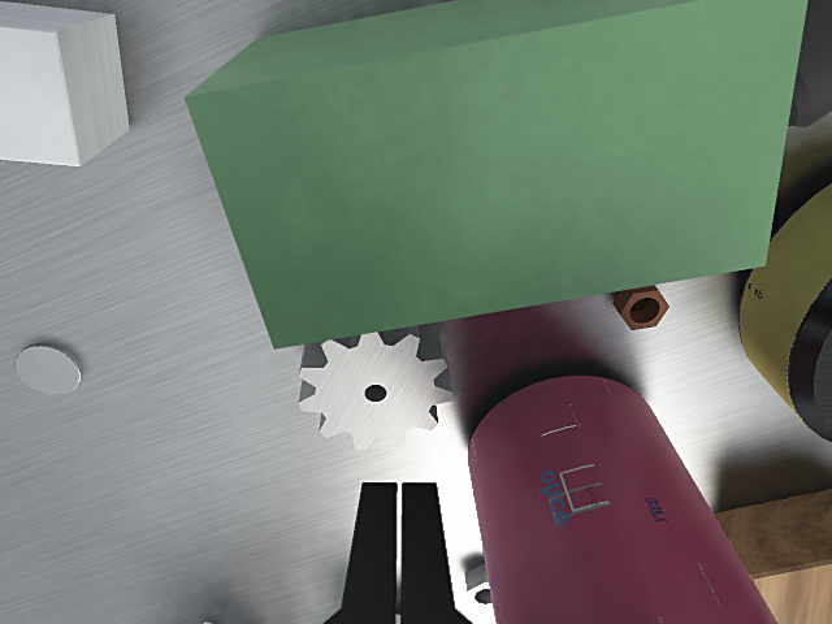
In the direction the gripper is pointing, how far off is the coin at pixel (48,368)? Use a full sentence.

The fingertips would draw even with the coin at pixel (48,368) after a forward move of 5.8 cm.

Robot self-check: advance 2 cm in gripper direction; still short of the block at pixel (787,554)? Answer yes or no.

yes

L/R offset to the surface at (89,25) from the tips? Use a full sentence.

The side-to-side move that centers the gripper on the surface at (89,25) is 6.3 cm left.

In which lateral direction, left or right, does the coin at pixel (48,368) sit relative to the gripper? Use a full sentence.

To reach the coin at pixel (48,368), the hand has to go left.

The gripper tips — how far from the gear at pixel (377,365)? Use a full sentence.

Distance from the claw tips to the gear at pixel (377,365) is estimated at 4.4 cm.

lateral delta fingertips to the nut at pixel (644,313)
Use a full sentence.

With respect to the gripper tips, the lateral displacement of the nut at pixel (644,313) is 7.4 cm right.

